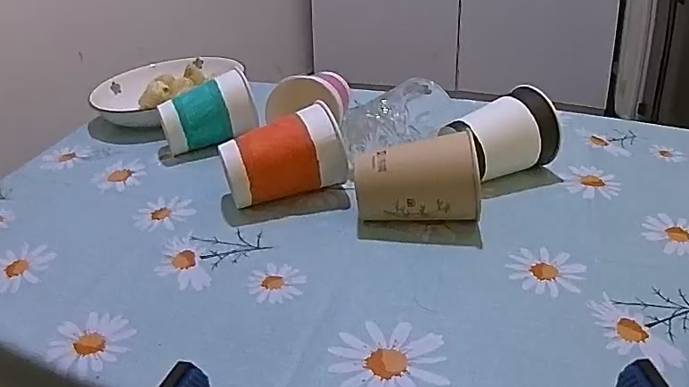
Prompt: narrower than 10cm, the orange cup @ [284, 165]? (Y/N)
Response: Y

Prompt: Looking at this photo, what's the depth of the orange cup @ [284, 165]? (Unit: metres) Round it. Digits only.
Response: 0.41

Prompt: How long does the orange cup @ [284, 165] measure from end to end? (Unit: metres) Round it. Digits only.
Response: 0.09

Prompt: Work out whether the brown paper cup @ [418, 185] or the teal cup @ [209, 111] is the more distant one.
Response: teal cup

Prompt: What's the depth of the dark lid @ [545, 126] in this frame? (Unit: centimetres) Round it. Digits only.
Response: 46

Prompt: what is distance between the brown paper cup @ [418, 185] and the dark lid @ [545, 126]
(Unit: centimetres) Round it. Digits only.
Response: 14

